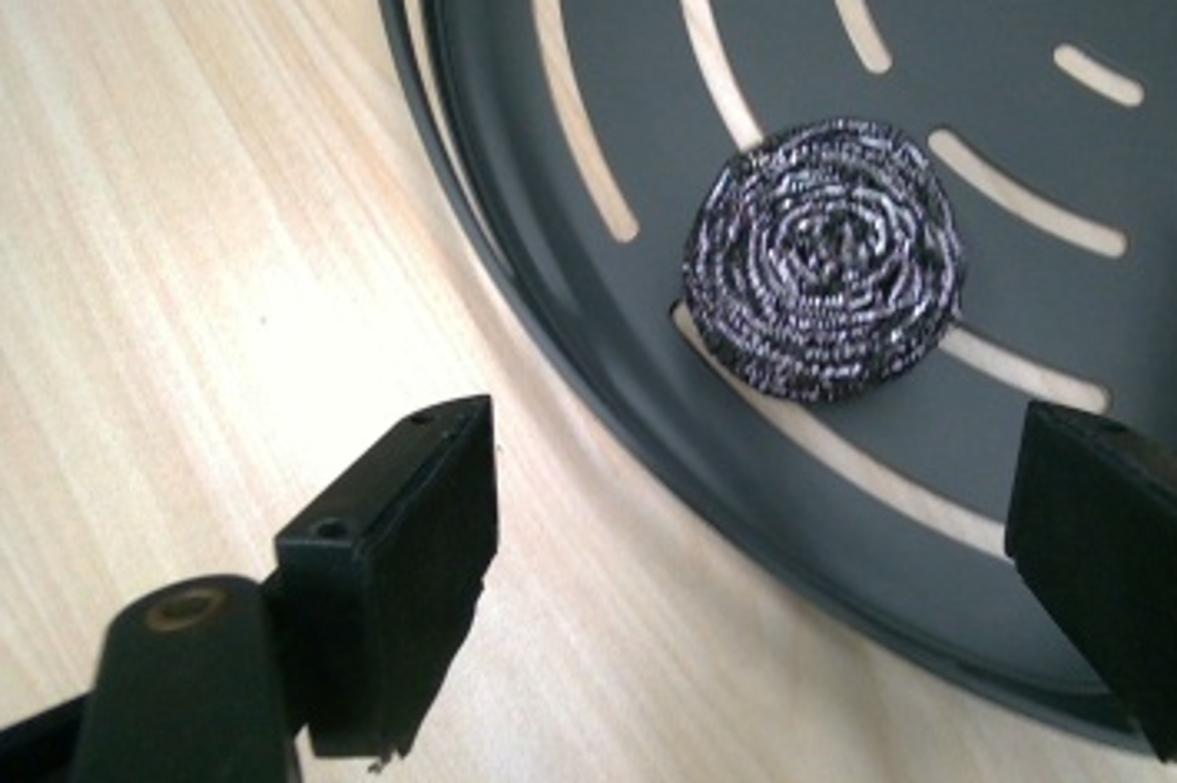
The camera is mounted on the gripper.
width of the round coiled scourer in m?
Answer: 0.056
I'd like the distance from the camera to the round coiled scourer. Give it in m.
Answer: 0.144
